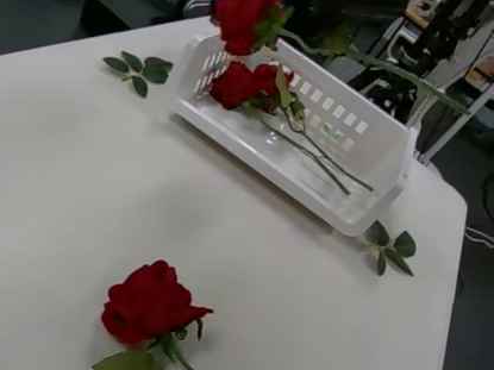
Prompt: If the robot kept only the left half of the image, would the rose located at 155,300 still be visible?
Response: Yes.

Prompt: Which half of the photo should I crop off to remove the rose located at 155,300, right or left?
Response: Left.

